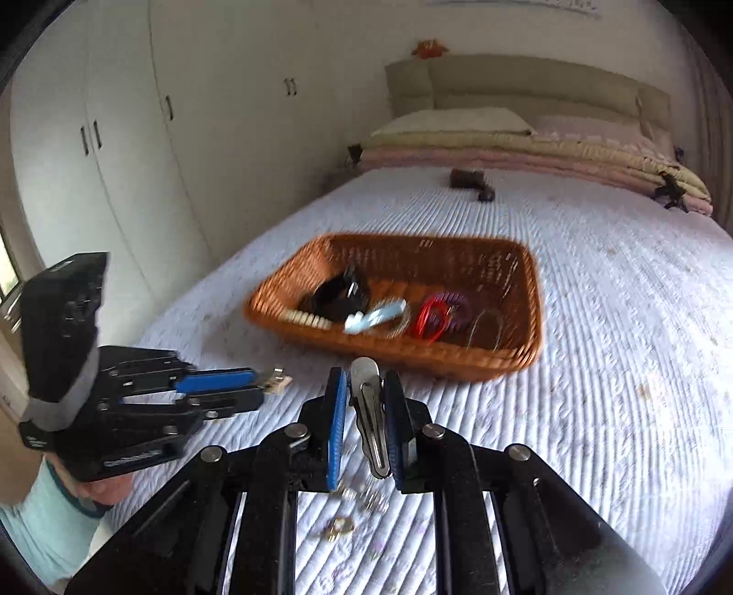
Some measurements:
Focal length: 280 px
1. Report the depth value at point [568, 299].
291 millimetres.
2. What's the camera depth reading for the wide bed at [595, 284]?
301 millimetres.
3. How far off is point [547, 177] from whoever took this picture?
775 millimetres.
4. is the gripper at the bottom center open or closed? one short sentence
It's closed on a silver hair clip.
5. Which is more close to camera, point [511, 164] or point [396, 89]?
Point [511, 164].
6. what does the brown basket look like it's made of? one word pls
Wicker
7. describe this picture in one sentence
A gripper holds a small silver clip over a bed with a striped white cover, where a brown basket holds hair accessories and a second gripper comes in from the left in someone's hand.
